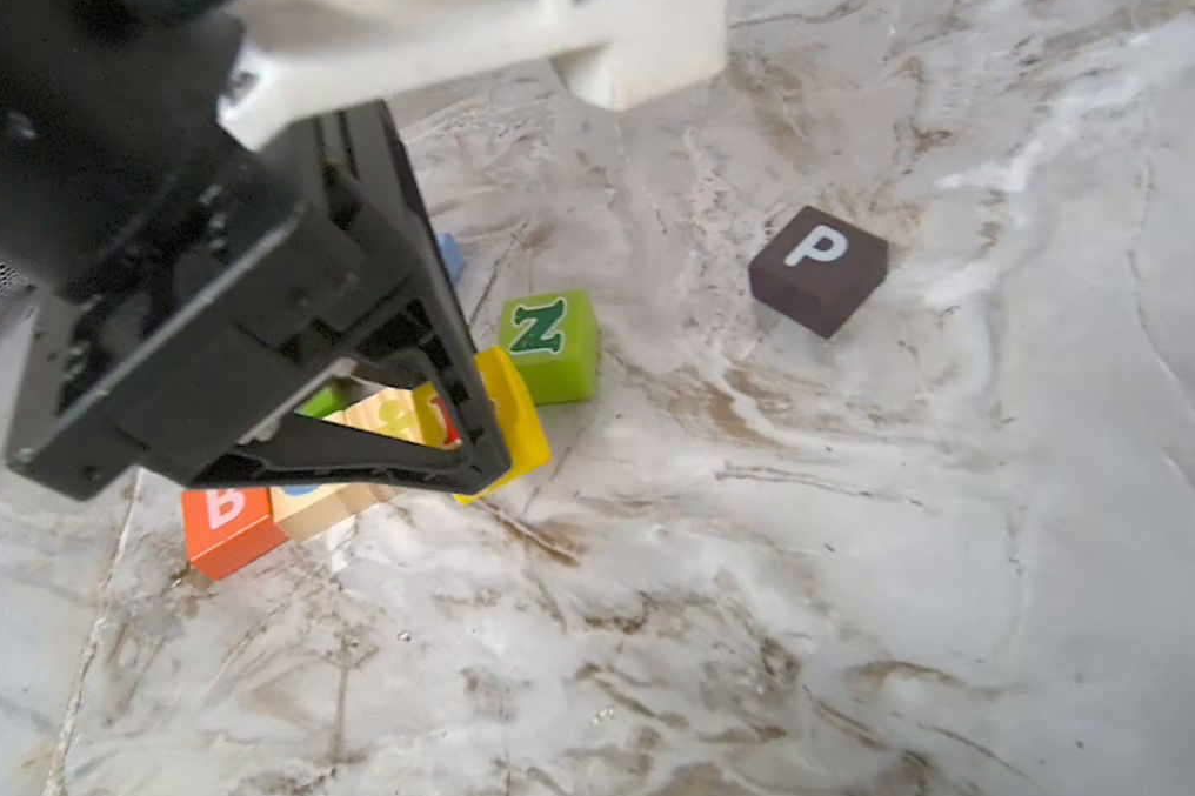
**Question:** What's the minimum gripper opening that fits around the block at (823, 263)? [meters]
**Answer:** 0.032 m

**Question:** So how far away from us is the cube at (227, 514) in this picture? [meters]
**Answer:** 0.253 m

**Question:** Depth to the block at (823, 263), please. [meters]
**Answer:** 0.235 m

